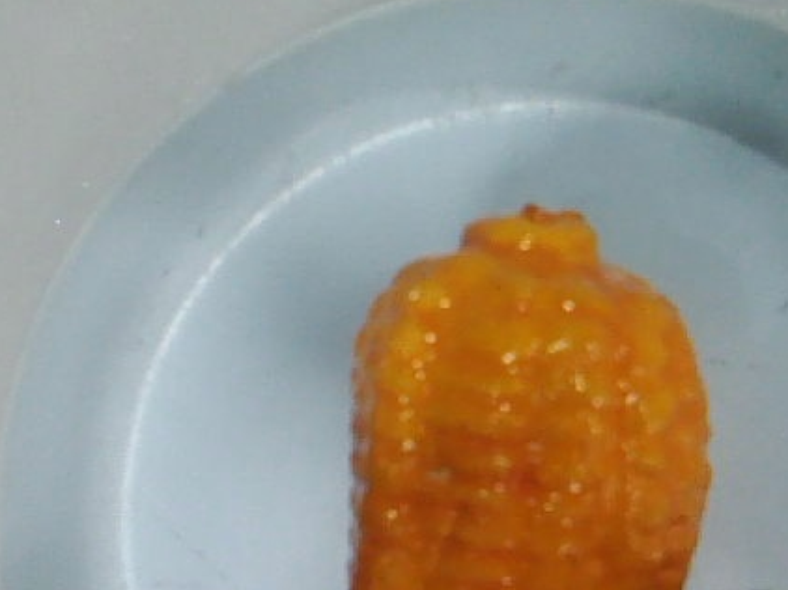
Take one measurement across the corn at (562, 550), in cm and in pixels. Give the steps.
Actual size ~ 3.8 cm
Edges: (357, 547), (691, 553)
Size in the image = sqrt((691 - 357)**2 + (553 - 547)**2) = 334 px
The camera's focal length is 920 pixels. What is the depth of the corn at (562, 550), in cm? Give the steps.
Depth = focal length * actual size / size in the image = 920 * 3.8 / 334 = 10.5 cm
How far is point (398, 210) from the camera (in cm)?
15.5
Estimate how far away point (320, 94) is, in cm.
15.3
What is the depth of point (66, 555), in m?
0.171
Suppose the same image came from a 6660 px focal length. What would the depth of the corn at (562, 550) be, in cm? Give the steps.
Depth = focal length * actual size / size in the image = 6660 * 3.8 / 334 = 75.8 cm
